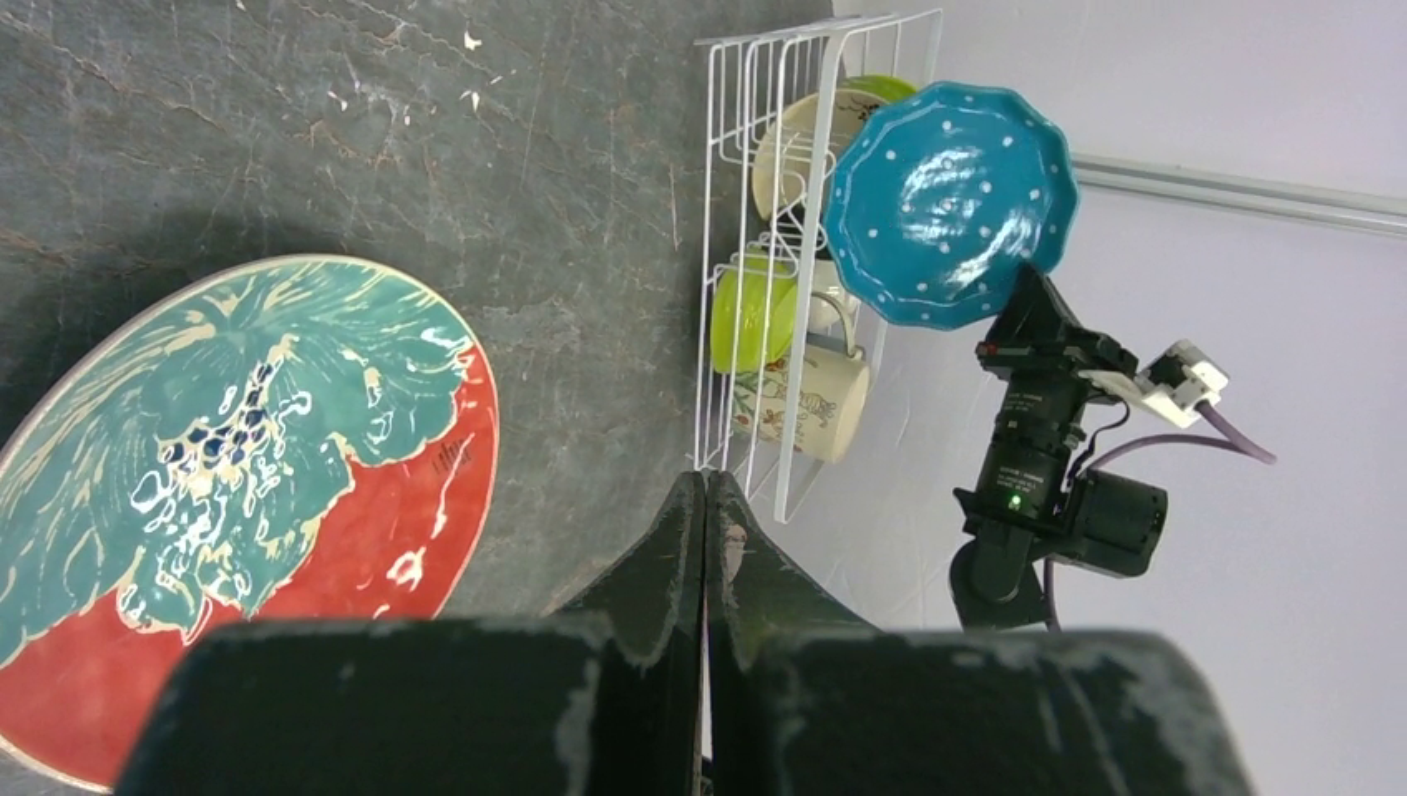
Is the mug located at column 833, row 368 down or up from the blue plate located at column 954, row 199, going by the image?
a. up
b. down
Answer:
b
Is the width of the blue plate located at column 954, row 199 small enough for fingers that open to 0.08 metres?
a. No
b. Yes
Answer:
a
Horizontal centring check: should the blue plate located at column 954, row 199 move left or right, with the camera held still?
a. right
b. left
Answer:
b
